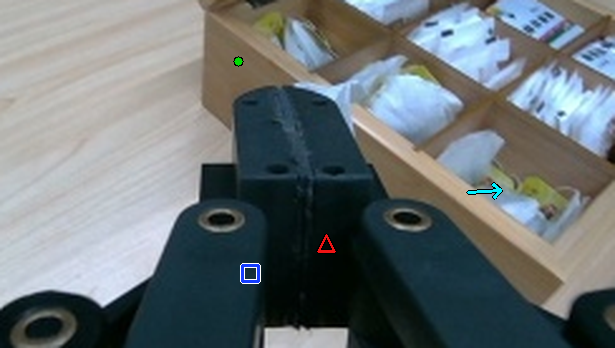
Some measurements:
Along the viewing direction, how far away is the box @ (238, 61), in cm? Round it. 32 centimeters
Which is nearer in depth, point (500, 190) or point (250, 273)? point (250, 273)
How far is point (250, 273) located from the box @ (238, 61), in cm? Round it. 26 centimeters
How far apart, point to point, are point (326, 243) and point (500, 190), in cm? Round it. 23 centimeters
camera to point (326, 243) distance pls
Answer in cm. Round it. 9 centimeters
